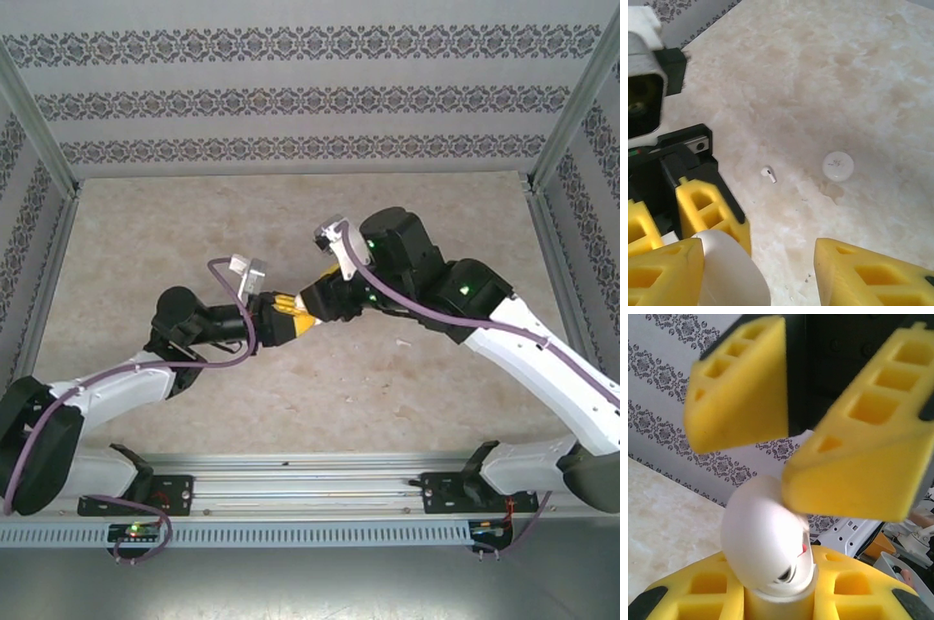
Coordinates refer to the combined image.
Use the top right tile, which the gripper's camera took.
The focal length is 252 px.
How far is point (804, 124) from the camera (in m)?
0.463
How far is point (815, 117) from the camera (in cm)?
46.4
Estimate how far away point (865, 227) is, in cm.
36.6
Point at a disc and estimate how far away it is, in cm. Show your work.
Position in the image: (837, 166)
Edges: (825, 157), (851, 174)
Span in pixels = √((851 - 825)² + (174 - 157)²) = 31 px
Real span ≈ 4.8 cm
Distance = focal length × real span / span in pixels = 252 × 4.8 / 31 = 39.0 cm
